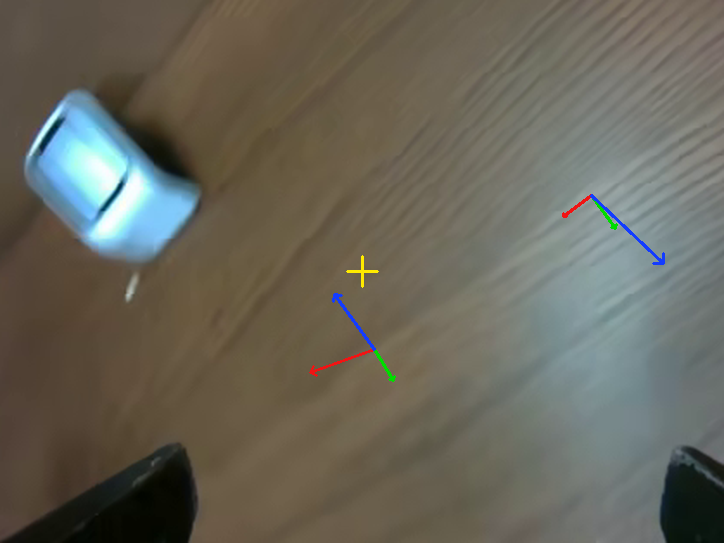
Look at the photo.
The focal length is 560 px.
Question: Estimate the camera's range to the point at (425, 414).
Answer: That's 16.6in.

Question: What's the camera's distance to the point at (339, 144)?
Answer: About 18.4in from the camera.

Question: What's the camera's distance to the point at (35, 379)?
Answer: Somewhere near 27.4in.

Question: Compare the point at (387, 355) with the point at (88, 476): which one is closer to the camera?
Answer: The point at (387, 355) is closest.

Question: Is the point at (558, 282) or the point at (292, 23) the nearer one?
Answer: The point at (558, 282) is nearer the lens.

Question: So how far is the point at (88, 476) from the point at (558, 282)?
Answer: Just about 21.6in.

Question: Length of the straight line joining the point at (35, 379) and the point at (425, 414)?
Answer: That's roughly 20.0in.

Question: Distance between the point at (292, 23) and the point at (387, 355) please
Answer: That's roughly 11.8in.

